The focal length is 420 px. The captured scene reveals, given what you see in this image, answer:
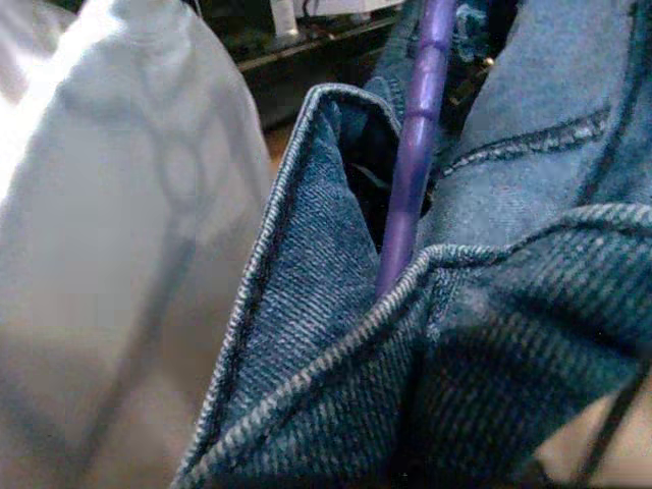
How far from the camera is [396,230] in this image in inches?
3.60

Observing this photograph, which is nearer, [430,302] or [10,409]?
[430,302]

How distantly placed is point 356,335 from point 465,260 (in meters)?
0.022

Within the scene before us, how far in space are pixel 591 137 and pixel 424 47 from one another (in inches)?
1.85

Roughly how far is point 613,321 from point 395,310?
2.8 centimetres

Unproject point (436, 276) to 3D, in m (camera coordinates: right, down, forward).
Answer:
(0.018, 0.005, 0.068)

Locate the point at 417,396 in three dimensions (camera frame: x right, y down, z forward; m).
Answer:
(0.014, 0.024, 0.065)

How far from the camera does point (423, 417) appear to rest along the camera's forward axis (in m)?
0.063

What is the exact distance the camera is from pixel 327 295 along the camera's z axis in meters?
0.070

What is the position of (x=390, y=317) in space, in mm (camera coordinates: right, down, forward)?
(10, 11, 64)

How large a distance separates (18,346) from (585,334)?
0.130 meters

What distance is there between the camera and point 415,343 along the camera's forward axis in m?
0.065

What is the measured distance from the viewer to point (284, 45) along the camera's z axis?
80.1cm

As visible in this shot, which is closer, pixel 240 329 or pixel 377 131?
pixel 240 329

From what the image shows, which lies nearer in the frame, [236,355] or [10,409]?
[236,355]

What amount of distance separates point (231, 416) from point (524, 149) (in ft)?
0.270

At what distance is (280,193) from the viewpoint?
0.080 m

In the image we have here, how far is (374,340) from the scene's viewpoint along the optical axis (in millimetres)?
62

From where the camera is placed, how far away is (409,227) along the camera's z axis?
0.093 meters

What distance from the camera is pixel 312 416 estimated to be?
0.058 metres

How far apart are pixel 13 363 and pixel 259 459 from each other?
0.091 m
